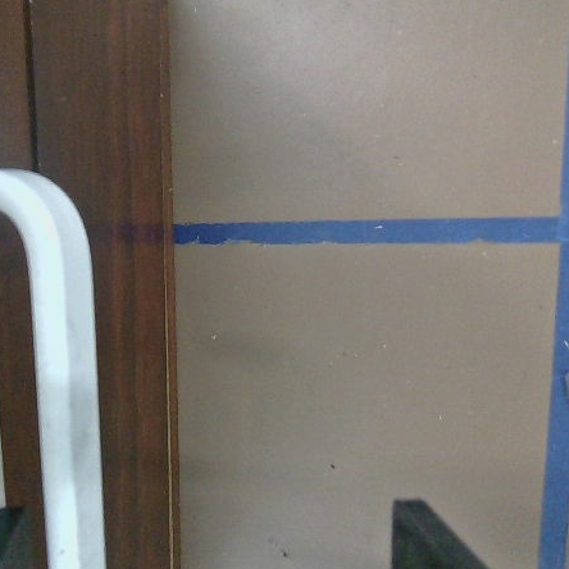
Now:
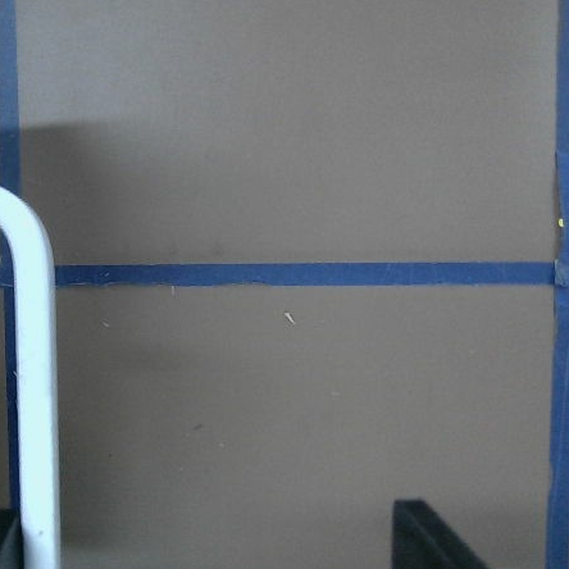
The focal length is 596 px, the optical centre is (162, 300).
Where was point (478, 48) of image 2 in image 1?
out of view
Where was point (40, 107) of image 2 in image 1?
out of view
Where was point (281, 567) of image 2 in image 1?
out of view
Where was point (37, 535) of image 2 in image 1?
moved
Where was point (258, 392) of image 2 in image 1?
out of view
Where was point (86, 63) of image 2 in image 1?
out of view
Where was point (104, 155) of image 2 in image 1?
out of view
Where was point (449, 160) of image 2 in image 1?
out of view
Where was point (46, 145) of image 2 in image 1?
out of view
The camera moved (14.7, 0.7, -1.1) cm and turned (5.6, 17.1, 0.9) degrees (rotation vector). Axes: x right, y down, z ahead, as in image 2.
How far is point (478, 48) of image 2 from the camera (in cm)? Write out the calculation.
In image 1: out of view, so can't triangulate
Estimated depth ≈ 25.3 cm
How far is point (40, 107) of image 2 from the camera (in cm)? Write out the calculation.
In image 1: out of view, so can't triangulate
Estimated depth ≈ 26.3 cm
